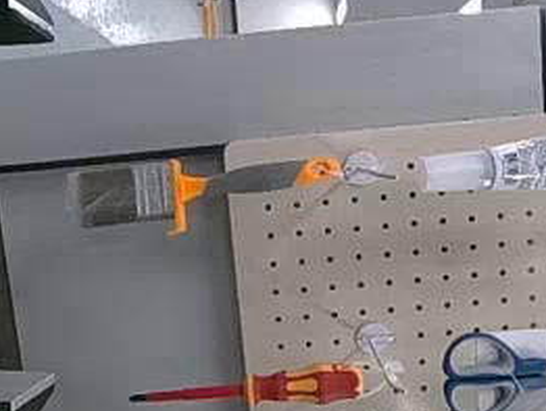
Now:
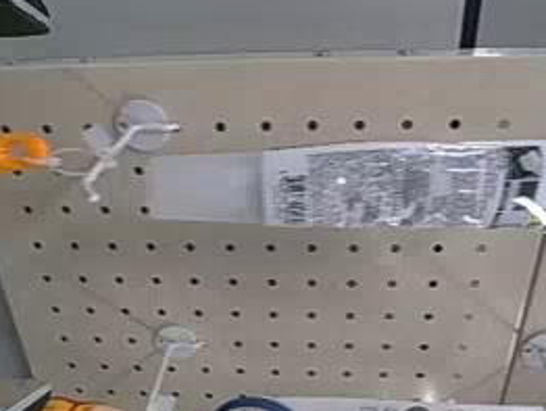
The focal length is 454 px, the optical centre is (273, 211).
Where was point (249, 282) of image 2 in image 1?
[429, 279]
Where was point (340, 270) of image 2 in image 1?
[494, 262]
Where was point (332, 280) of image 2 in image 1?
[488, 271]
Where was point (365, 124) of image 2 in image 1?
hidden
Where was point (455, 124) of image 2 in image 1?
out of view
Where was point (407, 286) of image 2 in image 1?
[542, 272]
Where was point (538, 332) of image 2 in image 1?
out of view
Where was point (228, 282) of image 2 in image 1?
[414, 281]
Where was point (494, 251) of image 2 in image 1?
out of view
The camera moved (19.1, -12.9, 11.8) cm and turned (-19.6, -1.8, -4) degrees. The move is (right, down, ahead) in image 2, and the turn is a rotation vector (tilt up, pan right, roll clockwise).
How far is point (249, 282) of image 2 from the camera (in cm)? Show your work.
In image 1: (429, 279)
Lens distortion: small
Without the rotation = (429, 279) rotated by (19.6, 1.8, 4) degrees = (446, 134)
Parallax in x = 446 - 249 = 197 px
Pixels from centre = 446 - 273 = 173 px
Depth = (focal length × move right - pixels from centre × move ahead) / parallax = (454 × 19.1 - 173 × 11.8) / 197 = (8671.4 - 2041.4) / 197 = 6630 / 197 = 33.7 cm
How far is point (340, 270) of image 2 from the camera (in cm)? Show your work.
In image 1: (494, 262)
Lens distortion: small
Without the rotation = (494, 262) rotated by (19.6, 1.8, 4) degrees = (517, 121)
Parallax in x = 517 - 340 = 177 px
Pixels from centre = 517 - 273 = 244 px
Depth = (focal length × move right - pixels from centre × move ahead) / parallax = (454 × 19.1 - 244 × 11.8) / 177 = (8671.4 - 2879.2) / 177 = 5792.2 / 177 = 32.7 cm
